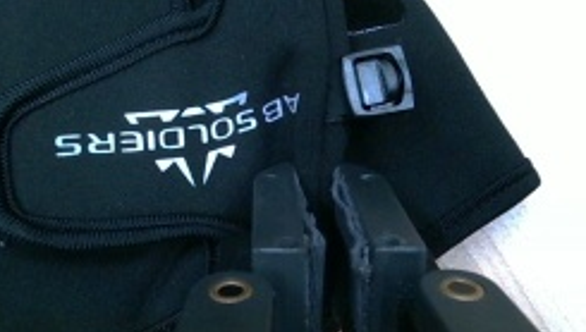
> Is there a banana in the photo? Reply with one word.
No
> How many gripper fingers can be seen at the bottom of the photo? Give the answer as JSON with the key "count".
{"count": 2}
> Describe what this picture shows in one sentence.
A gripper's two dark fingers are in front of a black fabric item with upside-down silver lettering and a small buckle-like piece, lying on a pale surface.
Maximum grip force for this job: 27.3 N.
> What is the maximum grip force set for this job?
The maximum grip force is 27.3 N.
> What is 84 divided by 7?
It is 12.
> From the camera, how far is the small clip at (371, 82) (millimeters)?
about 96 millimetres
